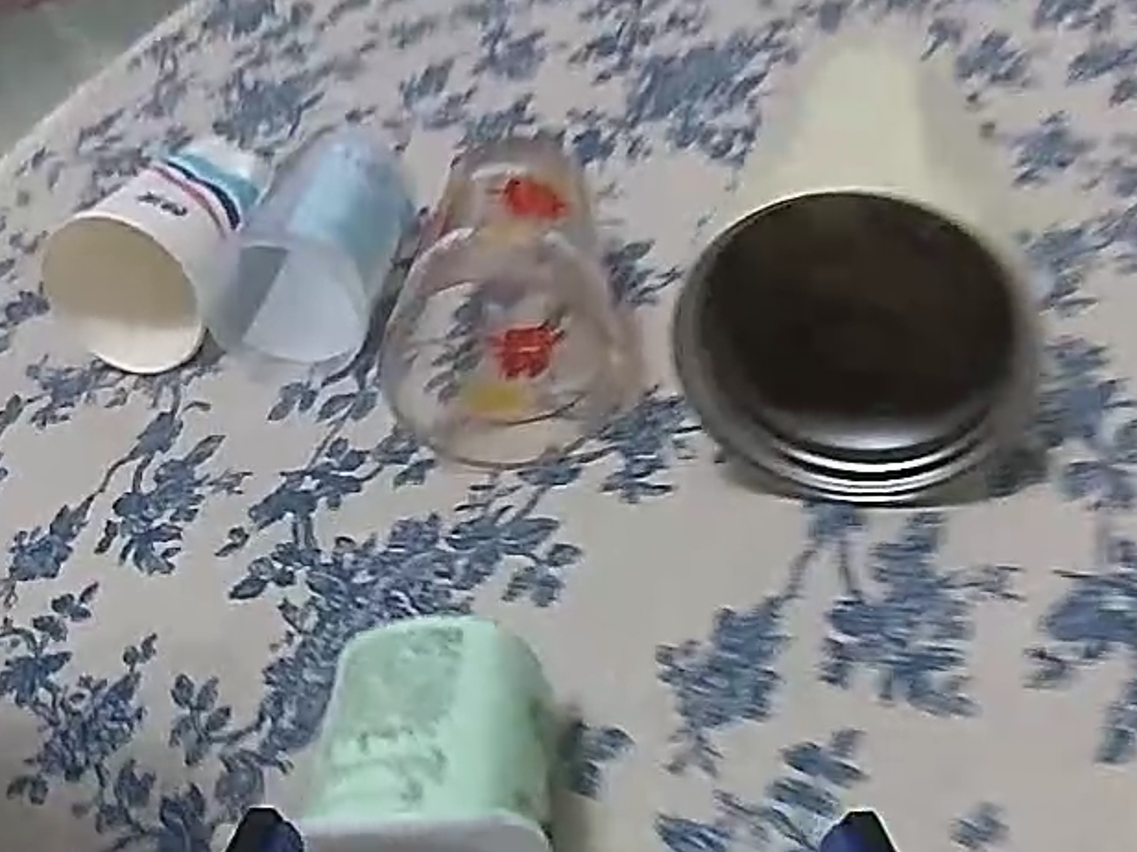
Measured lengthwise in real life, which is shorter, the paper cup near (141, 266) or the small green cup near (438, 725)?
small green cup
The paper cup near (141, 266) is the destination. Which way should the small green cup near (438, 725) be pushed: left or right?
left
Tell me whether the paper cup near (141, 266) needs to go down or up in the image to reach the small green cup near (438, 725).
down
